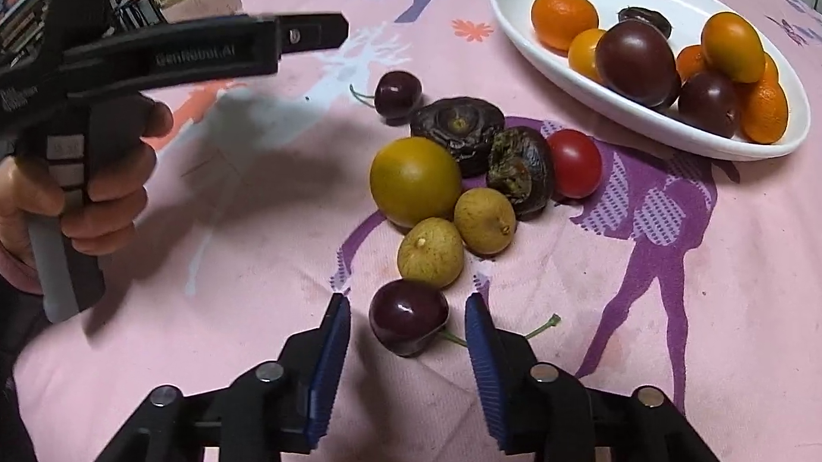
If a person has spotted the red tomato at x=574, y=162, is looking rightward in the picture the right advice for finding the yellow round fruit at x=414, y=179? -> no
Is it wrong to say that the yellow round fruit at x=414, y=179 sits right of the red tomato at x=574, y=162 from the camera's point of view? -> yes
